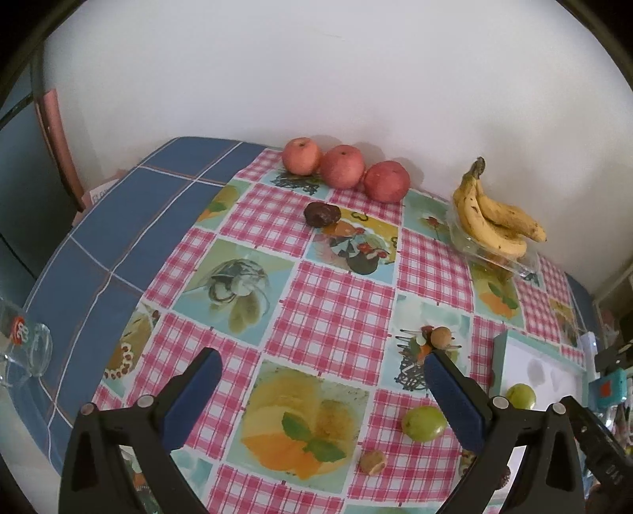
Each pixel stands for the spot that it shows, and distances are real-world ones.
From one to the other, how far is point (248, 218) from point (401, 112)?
0.320 meters

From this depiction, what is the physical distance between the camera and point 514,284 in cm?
34.0

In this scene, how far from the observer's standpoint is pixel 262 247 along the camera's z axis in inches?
12.03

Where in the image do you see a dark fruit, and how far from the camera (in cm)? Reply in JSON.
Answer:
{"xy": [322, 214], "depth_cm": 30.8}

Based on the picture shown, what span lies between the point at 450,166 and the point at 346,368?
404 millimetres

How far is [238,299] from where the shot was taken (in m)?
0.264

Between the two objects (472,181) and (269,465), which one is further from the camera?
(472,181)

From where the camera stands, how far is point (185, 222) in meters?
0.315

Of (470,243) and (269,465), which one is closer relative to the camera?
(269,465)

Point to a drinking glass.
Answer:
(23, 348)

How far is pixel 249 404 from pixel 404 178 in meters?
0.383

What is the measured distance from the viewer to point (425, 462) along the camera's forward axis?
7.30 inches

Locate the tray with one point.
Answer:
[554, 379]

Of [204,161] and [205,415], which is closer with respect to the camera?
[205,415]

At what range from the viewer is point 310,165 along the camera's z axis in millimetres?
382

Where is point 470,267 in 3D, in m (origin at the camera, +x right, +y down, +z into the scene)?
(0.242, -0.017, 0.341)

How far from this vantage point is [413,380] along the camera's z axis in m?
0.238

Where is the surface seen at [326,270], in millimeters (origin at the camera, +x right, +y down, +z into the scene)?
(7, -9, 299)

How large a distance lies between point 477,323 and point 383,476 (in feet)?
0.755

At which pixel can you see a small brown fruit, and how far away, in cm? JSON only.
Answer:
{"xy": [440, 337], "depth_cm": 24.9}

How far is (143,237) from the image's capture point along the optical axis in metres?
0.291
